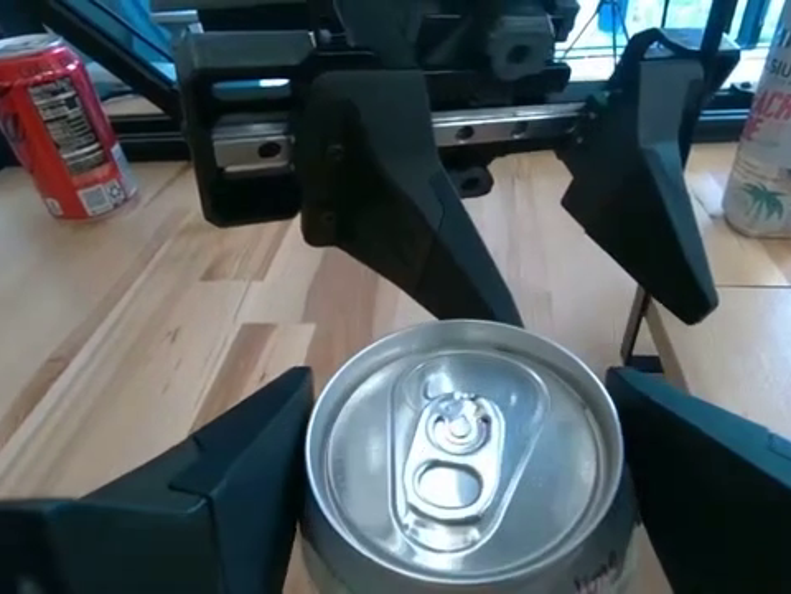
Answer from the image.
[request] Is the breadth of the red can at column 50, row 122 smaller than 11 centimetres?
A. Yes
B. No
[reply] A.
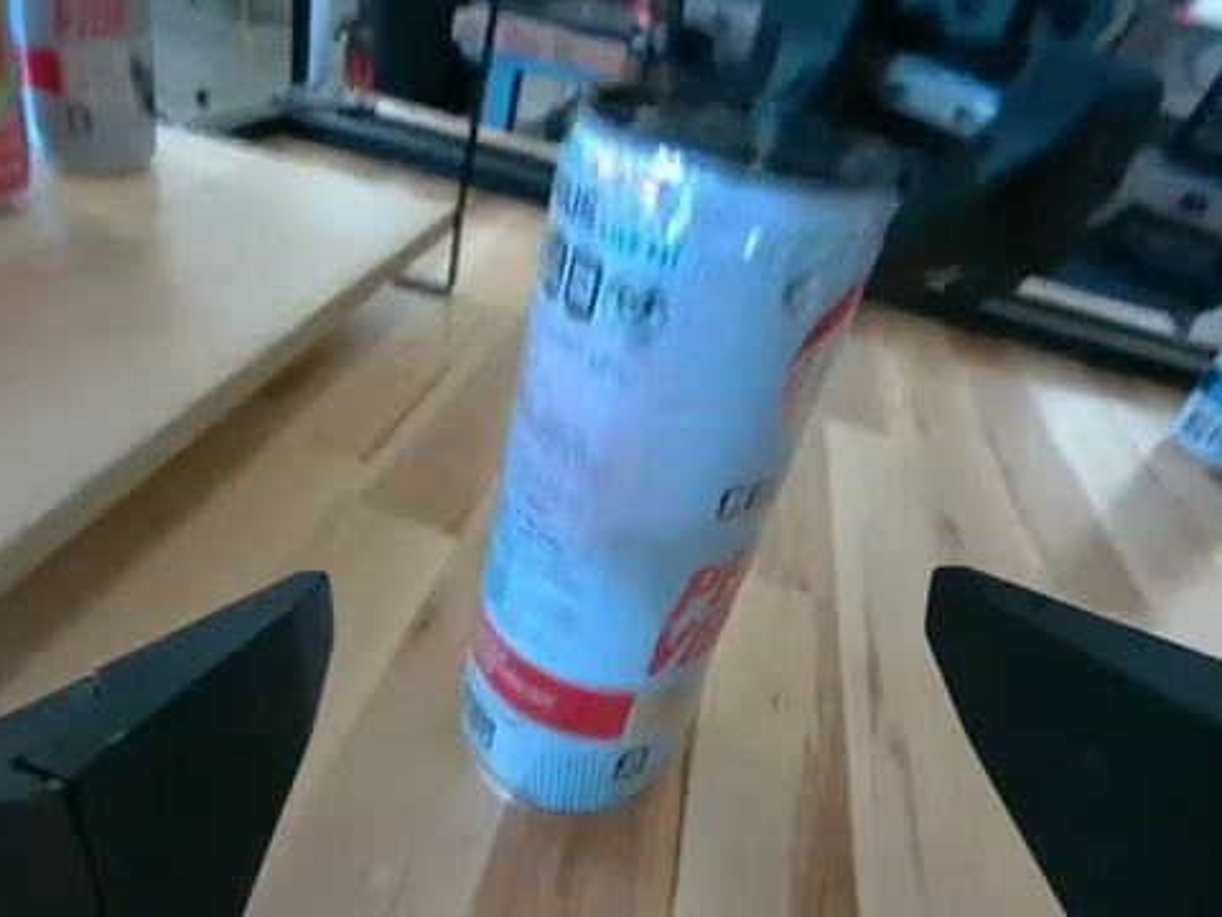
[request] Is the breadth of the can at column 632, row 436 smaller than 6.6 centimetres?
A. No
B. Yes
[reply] B.
